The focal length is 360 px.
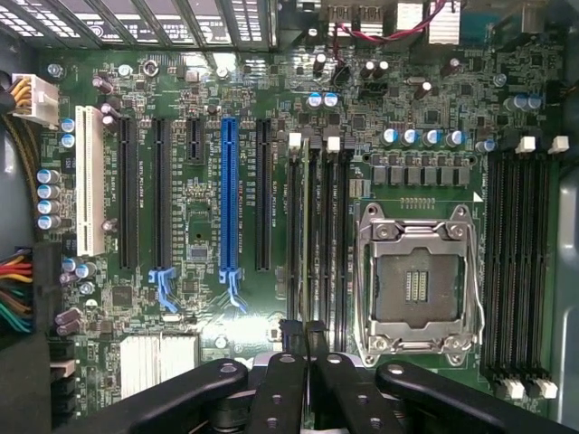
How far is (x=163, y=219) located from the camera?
0.698ft

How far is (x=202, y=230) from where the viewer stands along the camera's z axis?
0.720ft

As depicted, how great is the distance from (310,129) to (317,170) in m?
0.025

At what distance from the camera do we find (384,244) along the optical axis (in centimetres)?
21.5

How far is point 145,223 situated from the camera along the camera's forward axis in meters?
0.218

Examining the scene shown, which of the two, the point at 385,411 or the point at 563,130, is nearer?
the point at 385,411

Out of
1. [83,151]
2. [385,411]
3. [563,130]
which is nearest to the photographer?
[385,411]

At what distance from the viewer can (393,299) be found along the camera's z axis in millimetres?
221

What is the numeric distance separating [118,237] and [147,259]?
2.1 centimetres

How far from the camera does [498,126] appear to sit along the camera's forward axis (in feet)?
0.726

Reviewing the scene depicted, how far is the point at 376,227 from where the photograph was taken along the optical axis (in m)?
0.217

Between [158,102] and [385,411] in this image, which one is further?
[158,102]

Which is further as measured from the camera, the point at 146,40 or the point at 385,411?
the point at 146,40

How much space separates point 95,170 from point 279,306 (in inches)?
5.35

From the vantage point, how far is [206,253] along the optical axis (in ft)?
0.721

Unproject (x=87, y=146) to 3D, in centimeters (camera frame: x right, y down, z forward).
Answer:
(-11.4, -4.2, 20.1)

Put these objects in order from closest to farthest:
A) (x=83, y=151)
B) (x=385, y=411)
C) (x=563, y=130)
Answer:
(x=385, y=411)
(x=83, y=151)
(x=563, y=130)

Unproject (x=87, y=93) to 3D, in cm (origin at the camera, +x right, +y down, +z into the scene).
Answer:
(-12.2, -7.7, 21.4)

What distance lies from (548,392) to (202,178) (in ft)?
0.804

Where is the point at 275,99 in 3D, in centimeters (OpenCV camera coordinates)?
(-0.8, -7.5, 21.7)

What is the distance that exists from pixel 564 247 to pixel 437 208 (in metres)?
0.084

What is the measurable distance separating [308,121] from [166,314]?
14.8 centimetres

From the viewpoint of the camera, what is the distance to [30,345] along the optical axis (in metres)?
0.183
